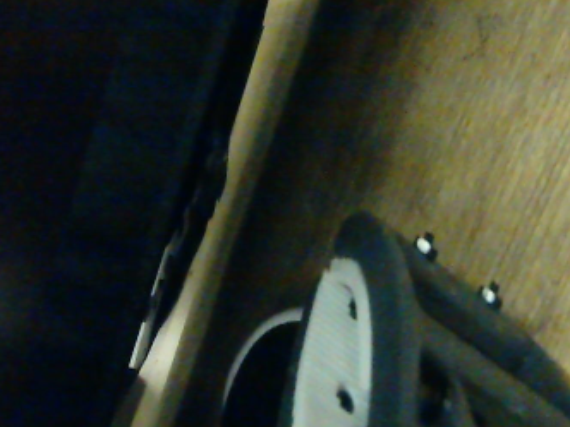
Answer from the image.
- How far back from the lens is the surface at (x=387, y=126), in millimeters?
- Around 150 millimeters.
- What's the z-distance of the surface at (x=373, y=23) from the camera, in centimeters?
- I'd say 18.7 centimeters.
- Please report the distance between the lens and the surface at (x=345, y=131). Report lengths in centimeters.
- Estimated at 18.0 centimeters.
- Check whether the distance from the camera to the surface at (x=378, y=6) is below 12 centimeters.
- no
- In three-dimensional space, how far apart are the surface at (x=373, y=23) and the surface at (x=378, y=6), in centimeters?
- It's about 0.7 centimeters.
